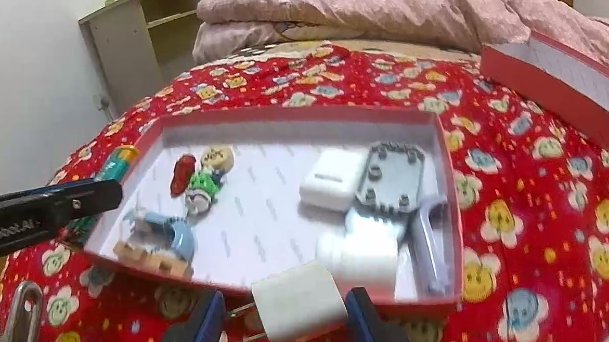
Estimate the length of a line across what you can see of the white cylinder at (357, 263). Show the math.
True span ≈ 4.2 cm
Edges: (318, 260), (397, 267)
Span in pixels = √((397 - 318)² + (267 - 260)²) = 79 px
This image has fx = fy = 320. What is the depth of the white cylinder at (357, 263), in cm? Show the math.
Distance = focal length · true span / span in pixels = 320 · 4.2 / 79 = 17.0 cm
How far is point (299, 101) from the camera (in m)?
0.360
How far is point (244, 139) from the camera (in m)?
0.310
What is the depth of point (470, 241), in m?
0.198
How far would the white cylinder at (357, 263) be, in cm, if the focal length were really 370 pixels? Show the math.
Distance = focal length · true span / span in pixels = 370 · 4.2 / 79 = 19.7 cm
